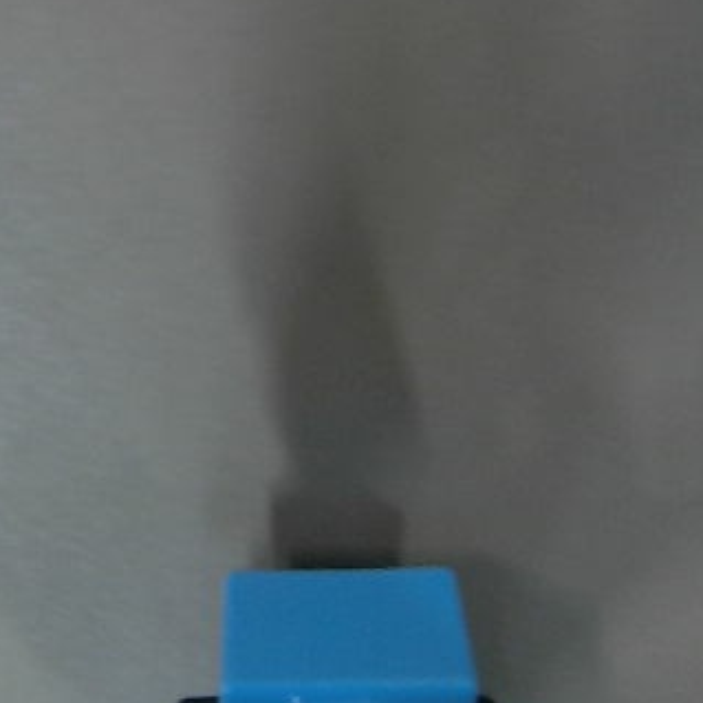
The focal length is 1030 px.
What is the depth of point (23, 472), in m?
0.158
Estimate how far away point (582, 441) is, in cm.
14.8
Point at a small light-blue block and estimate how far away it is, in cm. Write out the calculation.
Position in the image: (331, 649)
Opposite edges: (223, 647), (468, 647)
Size in the image = 468 − 223 = 245 px
Real size ≈ 3.2 cm
Depth = focal length × real size / size in the image = 1030 × 3.2 / 245 = 13.5 cm
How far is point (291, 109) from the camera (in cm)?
12.7
